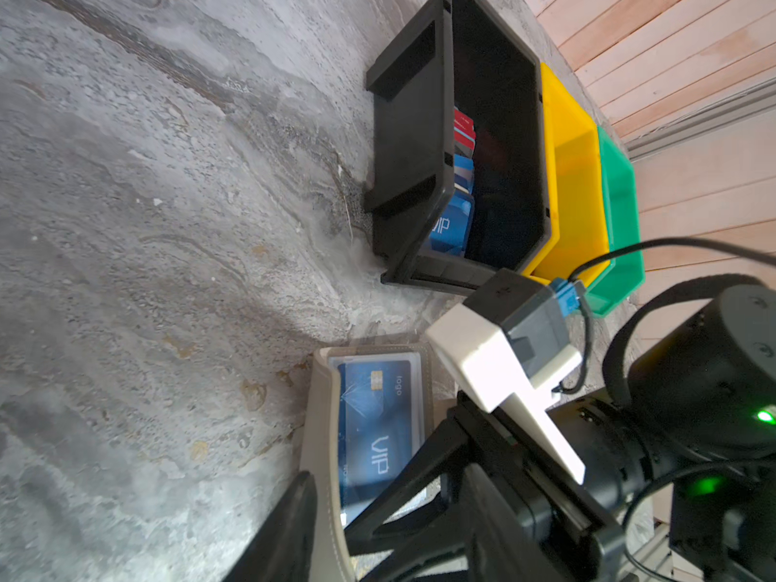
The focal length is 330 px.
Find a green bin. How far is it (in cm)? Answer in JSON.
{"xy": [622, 280], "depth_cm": 40.6}
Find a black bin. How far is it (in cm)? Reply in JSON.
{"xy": [431, 73], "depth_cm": 19.5}
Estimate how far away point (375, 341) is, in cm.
23.1
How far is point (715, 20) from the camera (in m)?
0.492
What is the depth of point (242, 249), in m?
0.181
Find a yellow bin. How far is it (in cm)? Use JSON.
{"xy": [577, 243], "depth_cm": 33.6}
